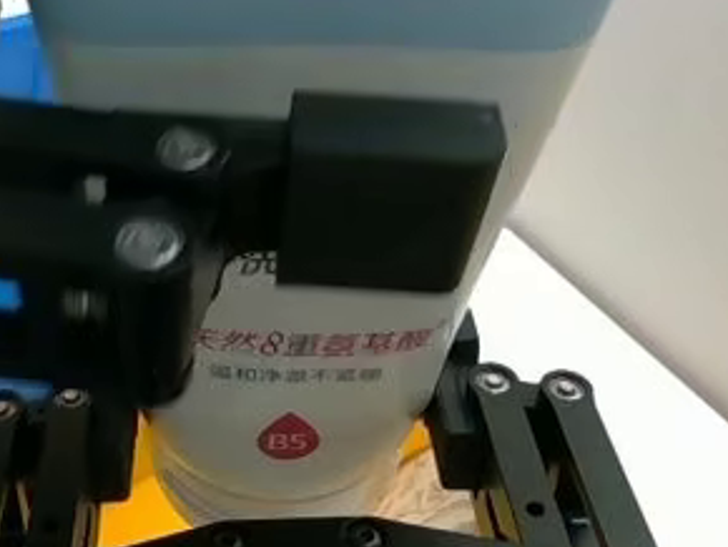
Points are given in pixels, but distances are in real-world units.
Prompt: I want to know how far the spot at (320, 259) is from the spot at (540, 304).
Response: 47.8 cm.

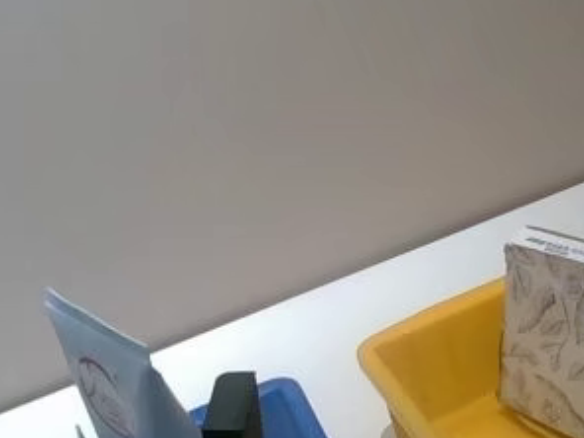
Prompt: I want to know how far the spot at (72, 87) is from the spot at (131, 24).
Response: 5.3 cm.

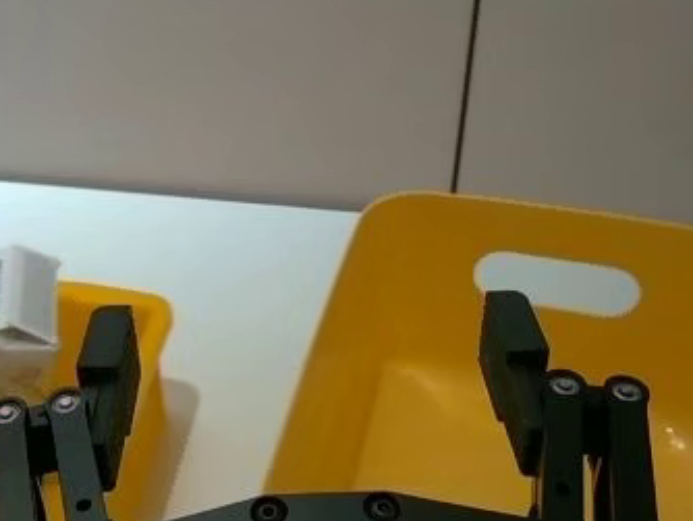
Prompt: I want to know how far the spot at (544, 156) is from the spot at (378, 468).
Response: 26.2 cm.

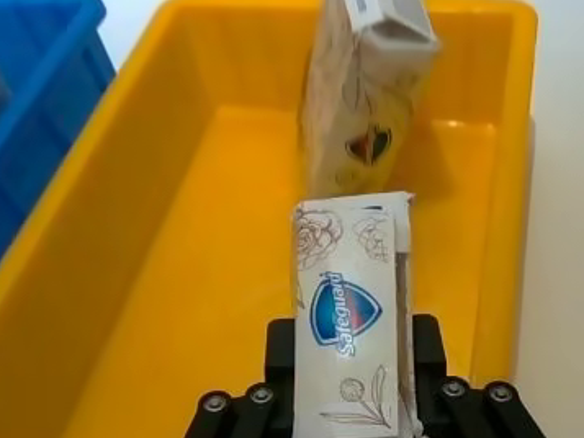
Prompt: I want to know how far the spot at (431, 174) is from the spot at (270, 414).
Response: 19.8 cm.

